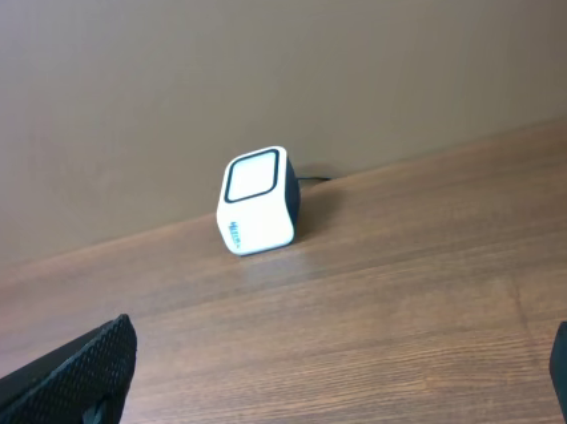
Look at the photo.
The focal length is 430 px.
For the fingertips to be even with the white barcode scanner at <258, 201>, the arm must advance 0.377 m.
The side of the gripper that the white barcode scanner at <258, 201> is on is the left.
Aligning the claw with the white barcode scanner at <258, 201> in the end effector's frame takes 0.101 m left and 0.157 m down.
